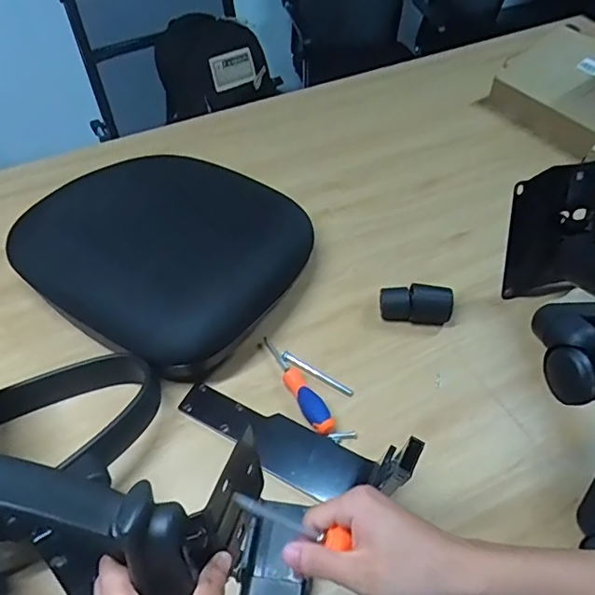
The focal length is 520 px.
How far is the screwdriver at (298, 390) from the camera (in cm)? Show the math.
Opposite edges: (266, 337), (325, 435)
Physical size parallel to the image plane ~ 16.3 cm
Size in pixels = sqrt((325 - 266)**2 + (435 - 337)**2) = 114 px
Distance from the camera = focal length * physical size / size in pixels = 520 * 16.3 / 114 = 74.4 cm
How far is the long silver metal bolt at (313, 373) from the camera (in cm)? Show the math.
Opposite edges: (281, 353), (353, 394)
Physical size parallel to the image plane ~ 12.1 cm
Size in pixels = sqrt((353 - 281)**2 + (394 - 353)**2) = 83 px
Distance from the camera = focal length * physical size / size in pixels = 520 * 12.1 / 83 = 75.8 cm
